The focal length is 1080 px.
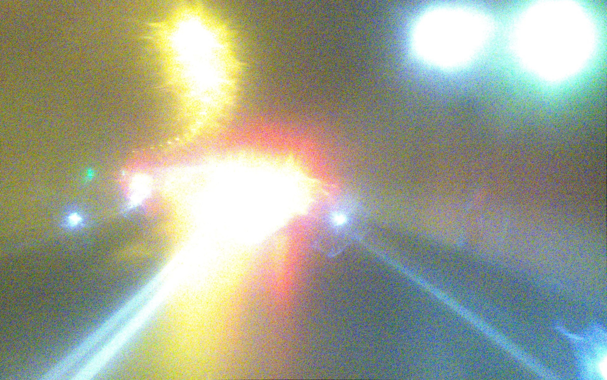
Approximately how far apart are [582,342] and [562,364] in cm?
65

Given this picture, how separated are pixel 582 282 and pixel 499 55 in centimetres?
596

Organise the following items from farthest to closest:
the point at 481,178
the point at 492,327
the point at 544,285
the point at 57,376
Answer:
the point at 481,178
the point at 544,285
the point at 492,327
the point at 57,376

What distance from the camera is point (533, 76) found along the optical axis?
13.7 m

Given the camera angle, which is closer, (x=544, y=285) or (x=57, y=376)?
(x=57, y=376)

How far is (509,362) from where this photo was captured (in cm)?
920

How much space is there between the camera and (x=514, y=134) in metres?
17.6

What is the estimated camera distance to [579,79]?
13561 mm

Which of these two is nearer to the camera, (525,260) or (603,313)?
(603,313)

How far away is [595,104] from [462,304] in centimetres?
287

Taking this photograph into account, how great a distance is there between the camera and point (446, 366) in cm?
866

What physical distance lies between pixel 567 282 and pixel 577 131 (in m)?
2.25

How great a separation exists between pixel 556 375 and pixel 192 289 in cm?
691

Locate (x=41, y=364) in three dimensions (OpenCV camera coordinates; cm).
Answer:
(-188, 128, 786)

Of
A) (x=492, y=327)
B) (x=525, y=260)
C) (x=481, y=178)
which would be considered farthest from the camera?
(x=481, y=178)

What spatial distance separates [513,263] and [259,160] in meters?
13.9

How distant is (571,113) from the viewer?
13.9 m

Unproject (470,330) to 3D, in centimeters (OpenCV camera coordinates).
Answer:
(170, 144, 1090)

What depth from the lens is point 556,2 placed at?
13557 millimetres

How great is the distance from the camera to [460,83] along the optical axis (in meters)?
20.0

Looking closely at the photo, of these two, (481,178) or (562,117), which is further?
(481,178)

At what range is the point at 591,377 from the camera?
25.8ft

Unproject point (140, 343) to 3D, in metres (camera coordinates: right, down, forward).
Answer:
(-1.48, 1.43, 9.96)
